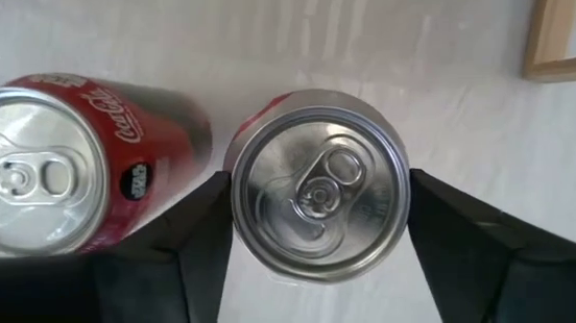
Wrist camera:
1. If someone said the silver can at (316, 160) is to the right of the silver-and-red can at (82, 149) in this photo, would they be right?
yes
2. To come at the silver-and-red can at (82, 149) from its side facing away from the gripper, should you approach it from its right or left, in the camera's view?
left
